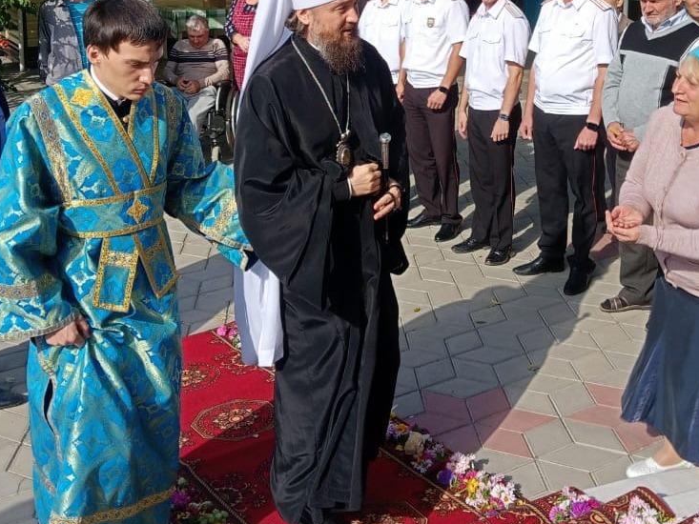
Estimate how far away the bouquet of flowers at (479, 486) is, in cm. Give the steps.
Endpoints: (445, 462), (514, 505)
Real size ≈ 33.4 cm
Apparent size = √((514 - 445)² + (505 - 462)²) = 81 px
Focal length ≈ 1050 px
Depth = focal length × real size / apparent size = 1050 × 33.4 / 81 = 433.0 cm
